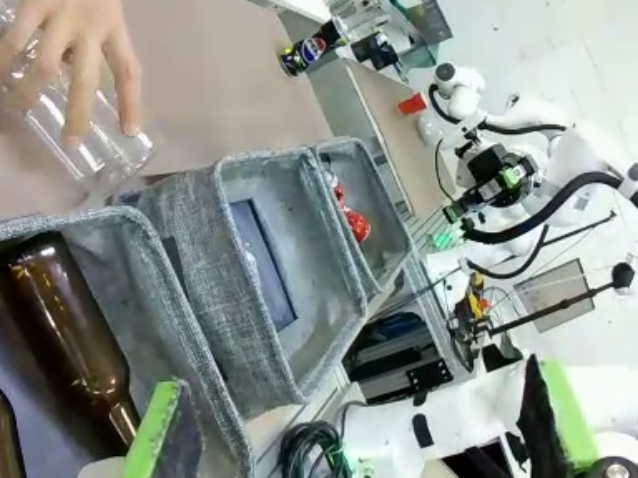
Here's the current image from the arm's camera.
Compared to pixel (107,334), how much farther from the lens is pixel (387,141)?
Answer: 1.63 metres
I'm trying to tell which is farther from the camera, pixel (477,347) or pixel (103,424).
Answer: pixel (477,347)
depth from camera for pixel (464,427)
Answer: 0.94 metres
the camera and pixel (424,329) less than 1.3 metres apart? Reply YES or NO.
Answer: NO
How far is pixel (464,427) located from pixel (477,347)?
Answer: 1.42 metres
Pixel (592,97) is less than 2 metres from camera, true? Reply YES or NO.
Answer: NO
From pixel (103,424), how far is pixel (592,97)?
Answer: 3.51 metres
